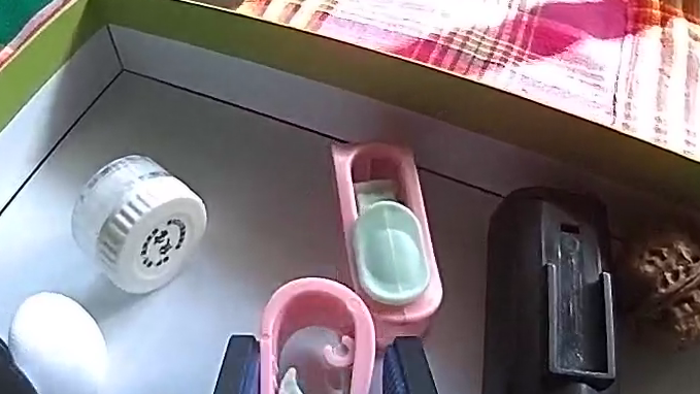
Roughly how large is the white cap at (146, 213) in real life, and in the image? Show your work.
True span ≈ 2.5 cm
Opposite edges: (98, 262), (180, 180)
Span in the image = √((180 − 98)² + (262 − 180)²) = 116 px
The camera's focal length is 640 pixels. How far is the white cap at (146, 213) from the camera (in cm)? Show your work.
Depth = focal length × true span / span in the image = 640 × 2.5 / 116 = 13.8 cm
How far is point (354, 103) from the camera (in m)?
0.155
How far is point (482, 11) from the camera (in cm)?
20.1
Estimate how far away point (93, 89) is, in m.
0.180
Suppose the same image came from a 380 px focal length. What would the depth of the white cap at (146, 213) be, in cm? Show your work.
Depth = focal length × true span / span in the image = 380 × 2.5 / 116 = 8.2 cm
